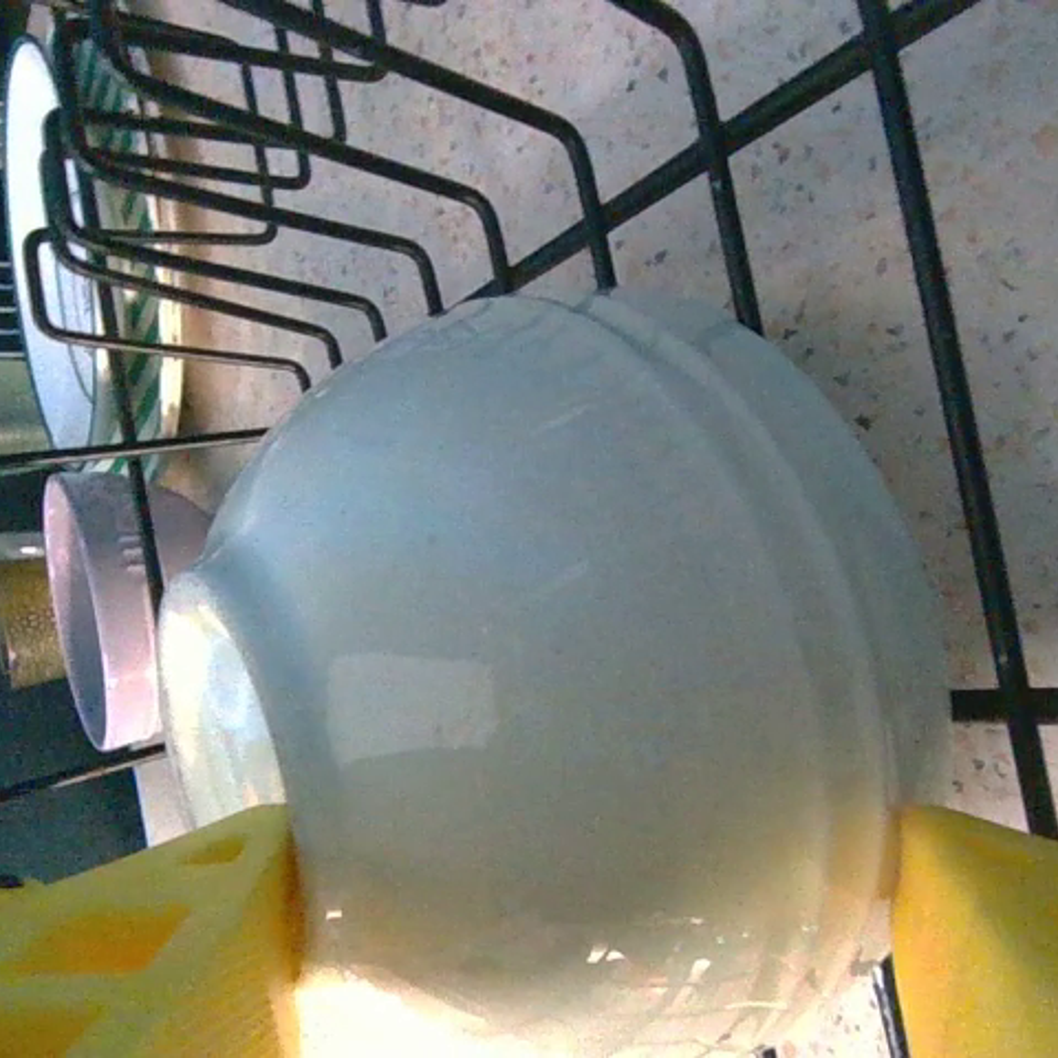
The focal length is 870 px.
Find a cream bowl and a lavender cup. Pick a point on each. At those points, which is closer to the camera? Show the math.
Cream bowl: pixel (571, 704), depth ≈ 7.8 cm
Lavender cup: pixel (98, 598), depth ≈ 30.9 cm
Compare the depths: 7.8 < 30.9
Closer: cream bowl
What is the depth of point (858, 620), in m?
0.085
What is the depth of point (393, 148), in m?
0.225
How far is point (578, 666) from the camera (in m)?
0.078
